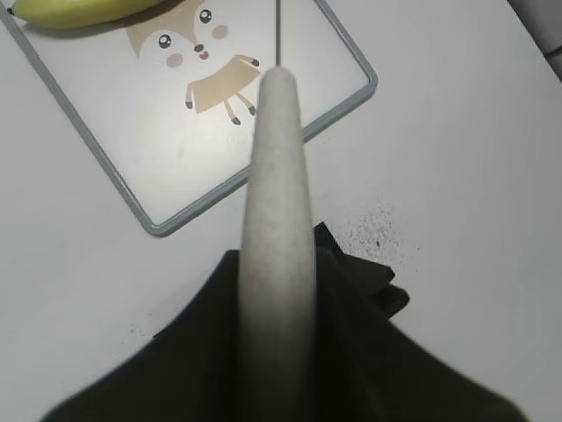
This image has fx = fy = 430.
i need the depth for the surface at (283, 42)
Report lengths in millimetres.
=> 348
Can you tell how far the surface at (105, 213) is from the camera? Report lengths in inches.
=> 13.1
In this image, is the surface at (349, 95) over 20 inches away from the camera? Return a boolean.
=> false
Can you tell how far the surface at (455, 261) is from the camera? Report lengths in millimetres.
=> 353
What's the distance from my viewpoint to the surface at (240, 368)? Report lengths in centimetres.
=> 8.9
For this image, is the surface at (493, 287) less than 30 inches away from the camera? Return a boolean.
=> true
